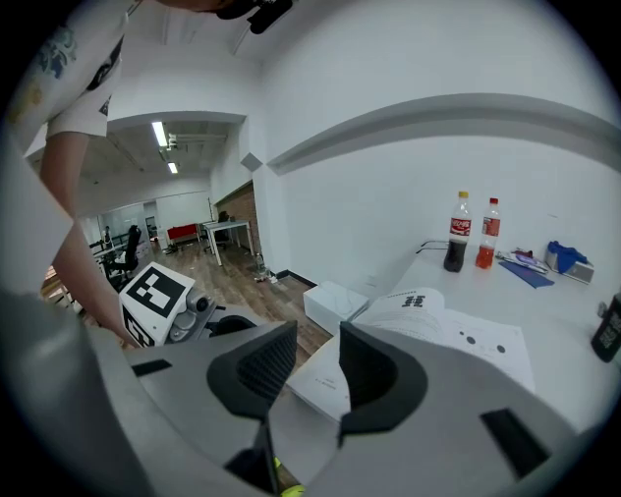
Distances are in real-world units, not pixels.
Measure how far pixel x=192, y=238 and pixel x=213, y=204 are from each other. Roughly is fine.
166cm
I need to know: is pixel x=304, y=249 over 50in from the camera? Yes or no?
yes
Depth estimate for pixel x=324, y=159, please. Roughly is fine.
118cm
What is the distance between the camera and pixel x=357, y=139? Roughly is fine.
91cm
